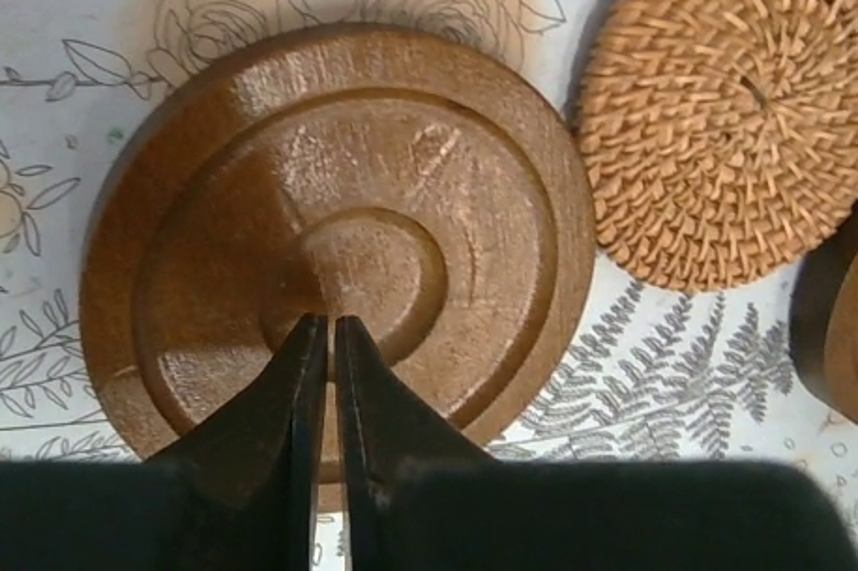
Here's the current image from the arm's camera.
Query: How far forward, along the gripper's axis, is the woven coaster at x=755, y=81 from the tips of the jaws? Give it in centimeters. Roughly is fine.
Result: Around 5 cm to go.
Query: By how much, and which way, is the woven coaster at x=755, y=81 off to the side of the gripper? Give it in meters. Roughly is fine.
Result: Approximately 0.10 m to the right.
